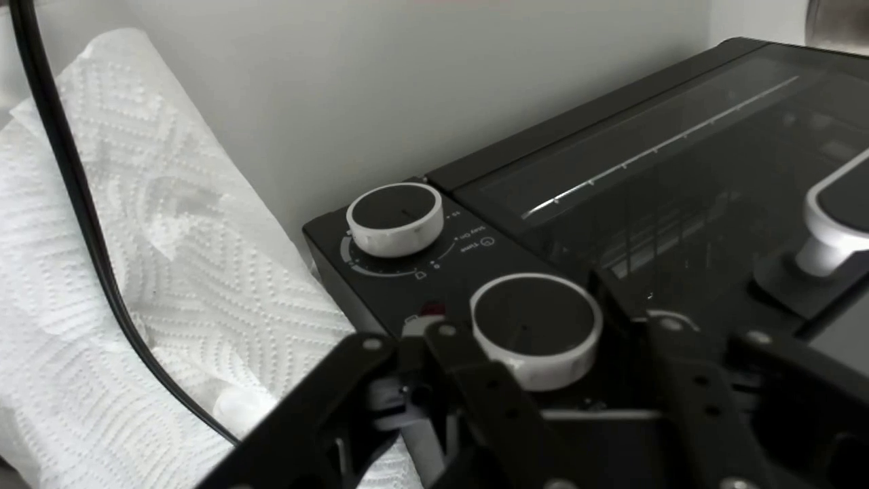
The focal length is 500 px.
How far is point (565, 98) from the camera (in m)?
0.345
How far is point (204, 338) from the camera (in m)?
0.241
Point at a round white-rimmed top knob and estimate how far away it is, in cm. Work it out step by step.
Pixel: (396, 212)
Endpoints: (351, 234), (442, 206)
Size in pixels = √((442 − 351)² + (234 − 206)²) = 95 px
True size ≈ 4.0 cm
Distance from the camera = focal length × true size ÷ size in pixels = 500 × 4.0 ÷ 95 = 21.1 cm
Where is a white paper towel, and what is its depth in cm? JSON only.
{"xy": [239, 320], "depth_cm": 21.0}
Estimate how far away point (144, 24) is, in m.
0.211
